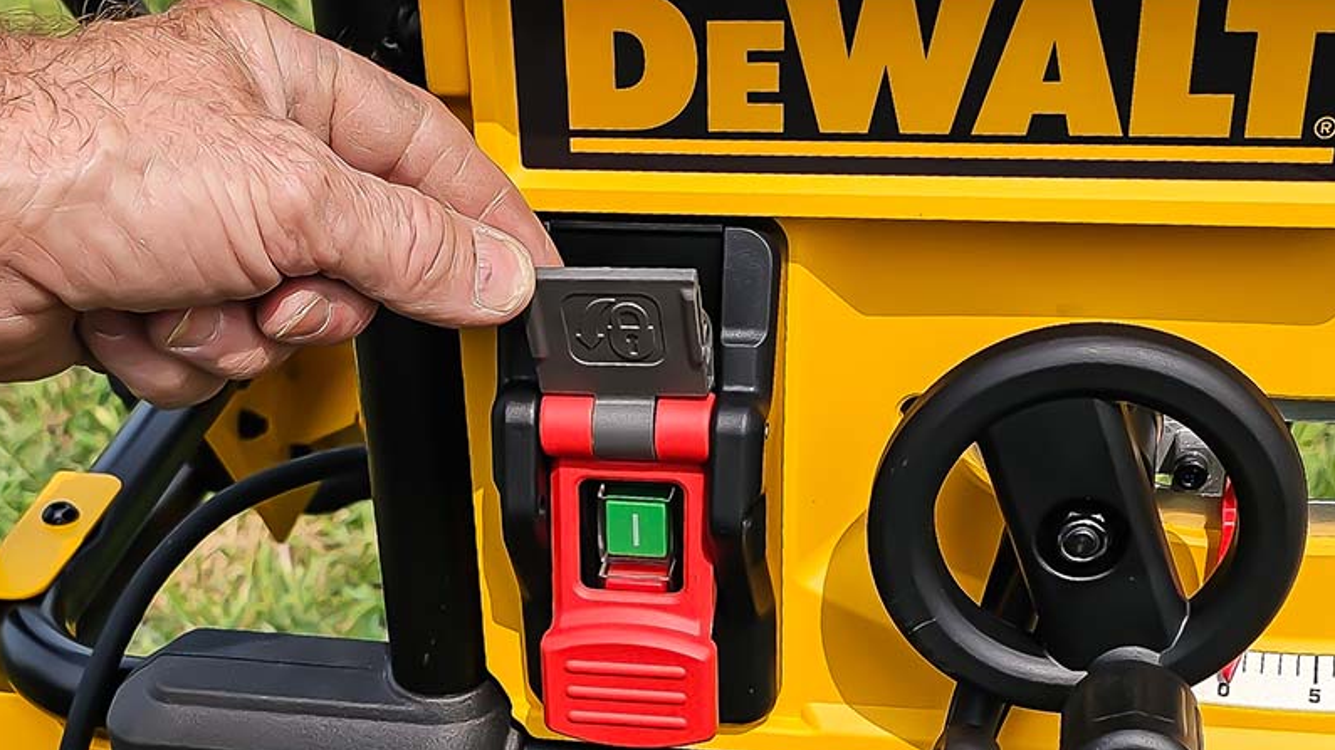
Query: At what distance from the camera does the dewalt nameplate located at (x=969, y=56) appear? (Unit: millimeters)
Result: roughly 701 mm
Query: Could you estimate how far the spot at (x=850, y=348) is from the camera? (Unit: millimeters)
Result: roughly 749 mm
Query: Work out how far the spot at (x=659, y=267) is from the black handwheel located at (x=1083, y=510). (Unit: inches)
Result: roughly 4.9 in
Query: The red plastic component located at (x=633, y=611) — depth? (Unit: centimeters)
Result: roughly 75.3 cm
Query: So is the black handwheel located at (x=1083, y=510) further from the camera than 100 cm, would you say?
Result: no
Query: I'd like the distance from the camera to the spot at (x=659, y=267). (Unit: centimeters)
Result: roughly 73.8 cm
